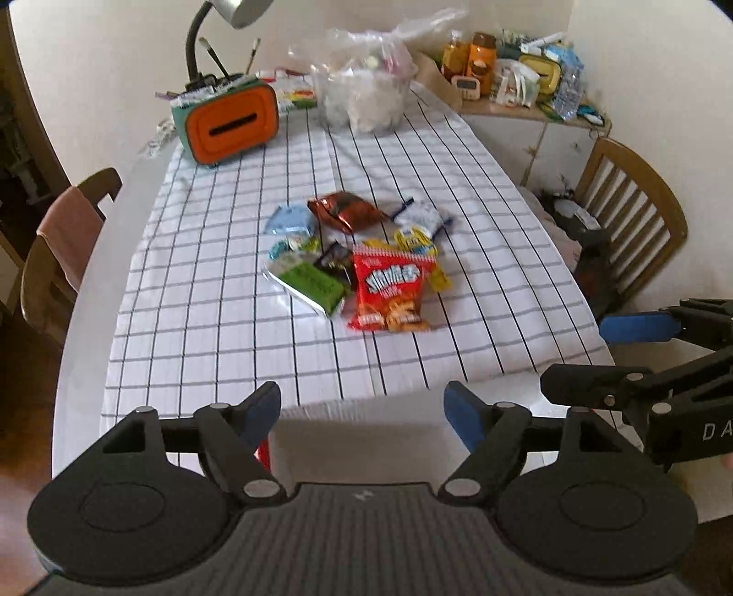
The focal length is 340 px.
Taking its longest dimension, the brown bag at column 344, row 211 measures about 11.3 centimetres.
